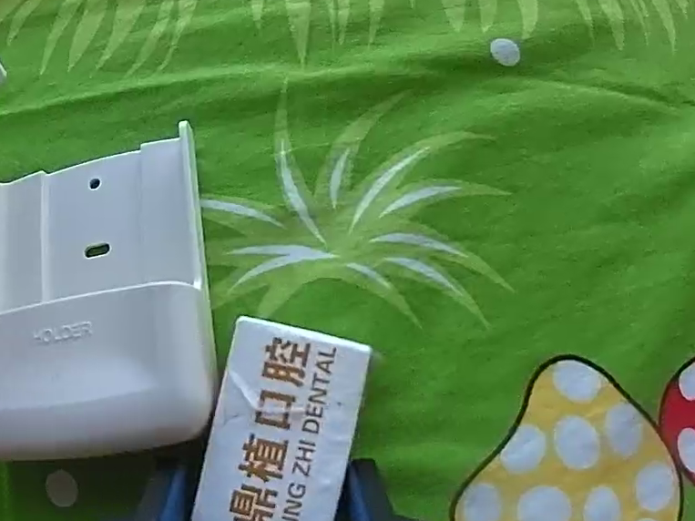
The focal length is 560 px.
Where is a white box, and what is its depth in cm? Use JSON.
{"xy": [276, 461], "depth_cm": 11.5}
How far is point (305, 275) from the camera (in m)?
0.140
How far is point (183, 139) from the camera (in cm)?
13.9
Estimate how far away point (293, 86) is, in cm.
15.1
